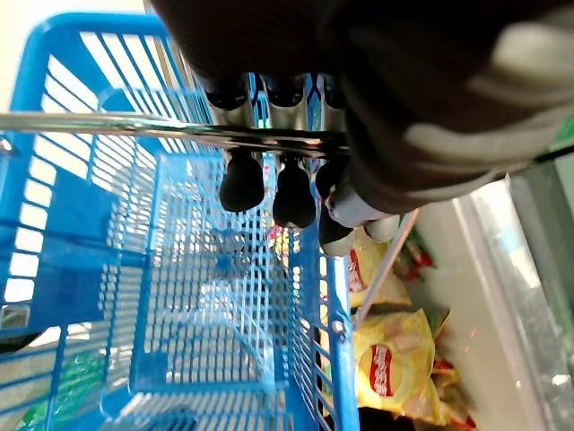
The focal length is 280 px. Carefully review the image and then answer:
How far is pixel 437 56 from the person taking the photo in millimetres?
46

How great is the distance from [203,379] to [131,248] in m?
0.207

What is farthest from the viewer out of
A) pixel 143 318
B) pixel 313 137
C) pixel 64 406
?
pixel 143 318

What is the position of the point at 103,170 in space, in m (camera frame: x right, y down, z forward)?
(-0.210, -0.068, 0.312)

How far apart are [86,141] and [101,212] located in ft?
0.261

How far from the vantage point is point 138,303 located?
402mm

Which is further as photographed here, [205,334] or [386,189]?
[205,334]

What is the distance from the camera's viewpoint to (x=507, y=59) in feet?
0.139

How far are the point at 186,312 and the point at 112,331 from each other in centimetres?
9.2

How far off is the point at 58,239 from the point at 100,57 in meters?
0.179

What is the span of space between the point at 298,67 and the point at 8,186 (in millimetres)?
255

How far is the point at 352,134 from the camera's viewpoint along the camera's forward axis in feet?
0.237

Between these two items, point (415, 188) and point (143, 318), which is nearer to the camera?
point (415, 188)

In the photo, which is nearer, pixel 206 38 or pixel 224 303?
pixel 206 38

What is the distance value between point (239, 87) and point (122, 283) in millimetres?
365

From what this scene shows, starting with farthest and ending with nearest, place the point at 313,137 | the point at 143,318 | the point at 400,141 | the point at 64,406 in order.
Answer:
the point at 143,318 → the point at 64,406 → the point at 313,137 → the point at 400,141

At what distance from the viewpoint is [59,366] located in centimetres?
26.4

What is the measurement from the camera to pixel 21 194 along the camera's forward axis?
219mm

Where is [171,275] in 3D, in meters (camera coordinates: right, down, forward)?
(-0.180, 0.065, 0.417)

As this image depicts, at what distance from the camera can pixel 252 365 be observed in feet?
1.316

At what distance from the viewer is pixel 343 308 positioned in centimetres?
20.9

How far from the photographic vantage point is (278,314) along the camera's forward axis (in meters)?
0.412

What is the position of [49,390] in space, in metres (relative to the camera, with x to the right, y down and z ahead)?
(-0.222, 0.144, 0.254)
